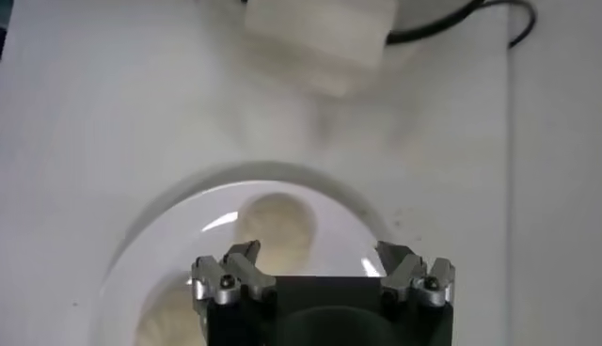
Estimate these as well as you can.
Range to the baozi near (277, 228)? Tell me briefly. Measured from the camera, the baozi near (277, 228) is 32.0 centimeters away.
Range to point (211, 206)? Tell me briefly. Measured from the camera, point (211, 206) is 30.8 centimeters away.
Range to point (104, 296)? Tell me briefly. Measured from the camera, point (104, 296) is 28.8 centimeters away.
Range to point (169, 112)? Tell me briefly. Measured from the camera, point (169, 112) is 32.4 centimeters away.
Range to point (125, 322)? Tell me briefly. Measured from the camera, point (125, 322) is 29.1 centimeters away.
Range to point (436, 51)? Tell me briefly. Measured from the camera, point (436, 51) is 37.4 centimeters away.
